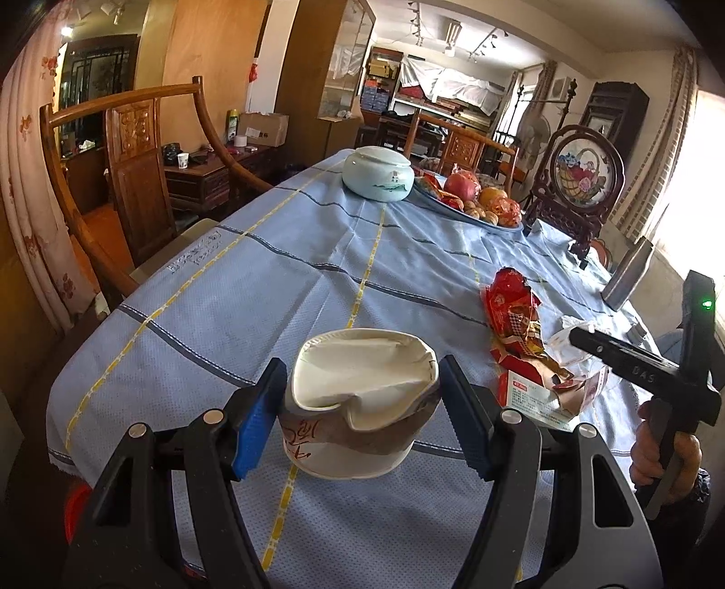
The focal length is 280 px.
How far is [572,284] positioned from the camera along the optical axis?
0.48 meters

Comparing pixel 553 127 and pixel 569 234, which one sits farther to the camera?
pixel 553 127

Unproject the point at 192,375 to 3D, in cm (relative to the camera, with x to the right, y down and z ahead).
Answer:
(-12.1, 6.0, 16.4)

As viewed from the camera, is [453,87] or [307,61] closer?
[307,61]

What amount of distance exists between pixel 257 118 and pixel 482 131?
3934mm

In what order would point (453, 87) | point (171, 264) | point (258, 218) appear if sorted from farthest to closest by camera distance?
point (453, 87) > point (258, 218) > point (171, 264)

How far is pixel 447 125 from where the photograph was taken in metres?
1.11

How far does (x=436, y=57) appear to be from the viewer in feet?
11.54

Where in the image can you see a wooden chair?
(132, 181)

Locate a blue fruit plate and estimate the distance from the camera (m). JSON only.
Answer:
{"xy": [471, 200], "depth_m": 0.598}

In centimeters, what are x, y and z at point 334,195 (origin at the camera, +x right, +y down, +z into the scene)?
(-4.9, -16.2, 45.9)

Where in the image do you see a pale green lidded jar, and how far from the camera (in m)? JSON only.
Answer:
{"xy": [379, 175], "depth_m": 0.461}

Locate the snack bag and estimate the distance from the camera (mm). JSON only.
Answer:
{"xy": [512, 304], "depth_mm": 276}

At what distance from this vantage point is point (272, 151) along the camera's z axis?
197.6 cm

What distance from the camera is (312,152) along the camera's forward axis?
2.18 meters

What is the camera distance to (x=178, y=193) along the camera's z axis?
1350mm

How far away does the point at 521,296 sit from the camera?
0.27 m

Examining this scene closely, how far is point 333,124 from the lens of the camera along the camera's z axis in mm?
2072

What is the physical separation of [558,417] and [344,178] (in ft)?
1.64

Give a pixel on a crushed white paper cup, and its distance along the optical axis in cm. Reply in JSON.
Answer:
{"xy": [358, 403], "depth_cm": 9.2}

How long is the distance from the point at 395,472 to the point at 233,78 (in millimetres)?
2548

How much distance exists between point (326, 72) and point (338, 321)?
2.37 m

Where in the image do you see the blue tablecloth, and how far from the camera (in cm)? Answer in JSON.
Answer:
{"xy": [272, 281], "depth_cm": 26.5}
